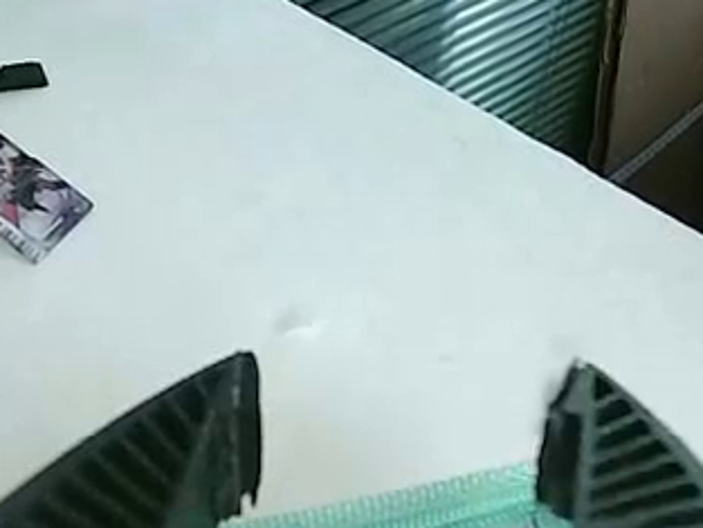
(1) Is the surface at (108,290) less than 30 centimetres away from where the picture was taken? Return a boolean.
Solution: false
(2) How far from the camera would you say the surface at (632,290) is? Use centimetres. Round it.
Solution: 50 centimetres, roughly.
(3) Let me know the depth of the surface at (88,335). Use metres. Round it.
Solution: About 0.46 metres from the camera.
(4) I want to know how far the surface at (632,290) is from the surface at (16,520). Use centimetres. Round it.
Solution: I'd say 43 centimetres.
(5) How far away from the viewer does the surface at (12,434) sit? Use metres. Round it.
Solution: Approximately 0.42 metres.
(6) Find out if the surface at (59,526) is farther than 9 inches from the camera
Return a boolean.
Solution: false
